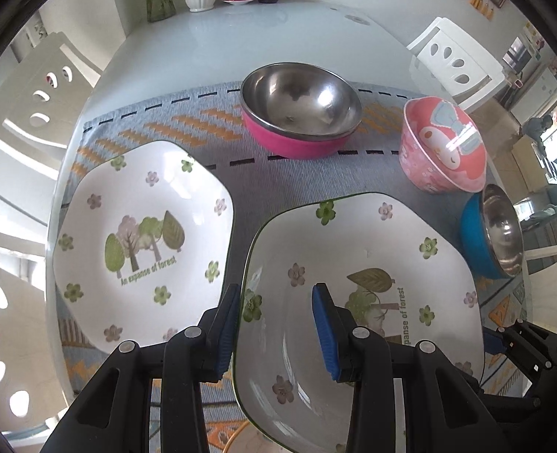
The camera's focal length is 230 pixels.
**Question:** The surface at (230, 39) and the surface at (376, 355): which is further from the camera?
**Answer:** The surface at (230, 39)

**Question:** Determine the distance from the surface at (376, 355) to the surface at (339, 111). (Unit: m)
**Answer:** 0.220 metres

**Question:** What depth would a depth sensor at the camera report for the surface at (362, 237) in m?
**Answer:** 0.161 metres

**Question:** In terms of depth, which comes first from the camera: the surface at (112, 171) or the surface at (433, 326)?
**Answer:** The surface at (433, 326)

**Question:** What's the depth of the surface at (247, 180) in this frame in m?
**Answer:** 0.217 metres

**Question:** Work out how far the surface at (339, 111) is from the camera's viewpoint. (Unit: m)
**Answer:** 0.208 metres

